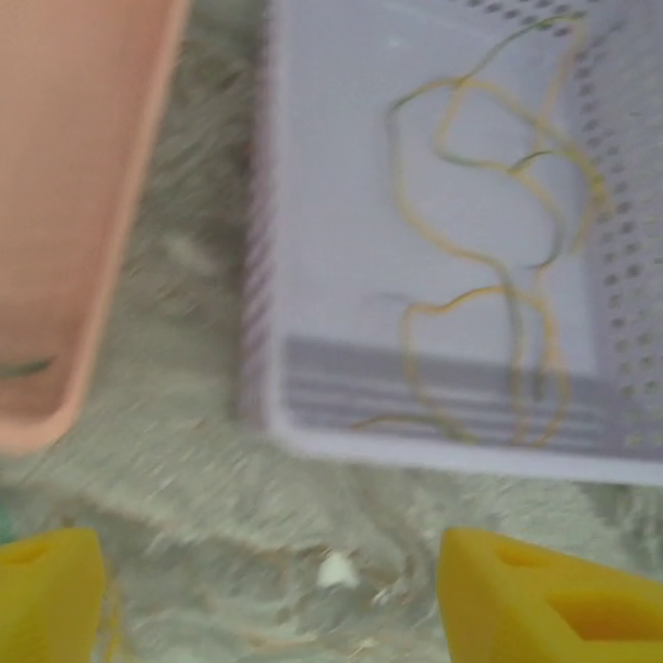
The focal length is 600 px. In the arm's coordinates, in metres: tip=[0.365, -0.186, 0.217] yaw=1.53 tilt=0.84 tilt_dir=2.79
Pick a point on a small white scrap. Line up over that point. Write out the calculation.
Small white scrap: at (336, 572)
Where the gripper would land: (129, 550)
Offset right in the picture ≈ 0.101 m
Offset up in the picture ≈ -0.010 m
Picture right, in the arm's axes = (cos(yaw), sin(yaw)) = (cos(1.53), sin(1.53)) = (0.041, 0.999)
Picture up, in the arm's axes = (-sin(yaw), cos(yaw)) = (-0.999, 0.041)
Move = offset right × picture right + offset up × picture up = 0.101 × (0.041, 0.999) + (-0.010) × (-0.999, 0.041) = (0.014, 0.100) m
Target = tip + move = (0.365, -0.186) + (0.014, 0.100) = (0.379, -0.086) m
Length of the move = √(0.014² + 0.100²) = 0.101 m
Lined up before the move (within 0.02 m)? 0.101 ≥ 0.02, so no
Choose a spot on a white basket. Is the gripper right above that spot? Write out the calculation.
White basket: at (336, 261)
Where the gripper would land: (129, 550)
Offset right in the picture ≈ 0.103 m
Offset up in the picture ≈ 0.156 m
Picture right, in the arm's axes = (cos(yaw), sin(yaw)) = (cos(1.53), sin(1.53)) = (0.041, 0.999)
Picture up, in the arm's axes = (-sin(yaw), cos(yaw)) = (-0.999, 0.041)
Move = offset right × picture right + offset up × picture up = 0.103 × (0.041, 0.999) + 0.156 × (-0.999, 0.041) = (-0.152, 0.109) m
Target = tip + move = (0.365, -0.186) + (-0.152, 0.109) = (0.213, -0.077) m
Length of the move = √((-0.152)² + 0.109²) = 0.187 m
Lined up (within 0.02 m)? 0.187 ≥ 0.02, so no
